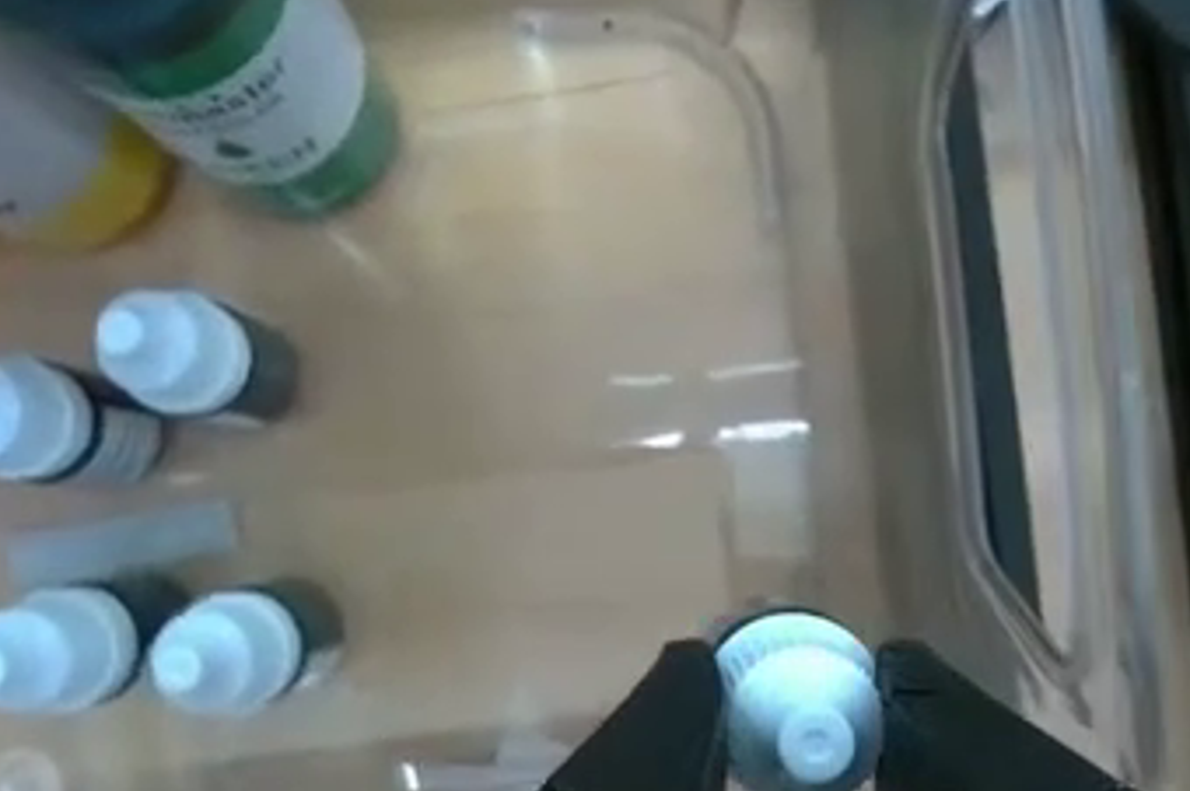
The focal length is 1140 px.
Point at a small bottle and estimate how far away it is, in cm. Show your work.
Location: (19, 418)
Opposite edges: (32, 482), (37, 359)
Apparent span = √((37 − 32)² + (482 − 359)²) = 123 px
Physical span ≈ 1.8 cm
Distance from the camera = focal length × physical span ÷ apparent span = 1140 × 1.8 ÷ 123 = 16.7 cm
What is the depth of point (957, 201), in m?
0.190
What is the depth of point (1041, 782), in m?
0.077
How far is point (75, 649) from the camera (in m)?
0.162
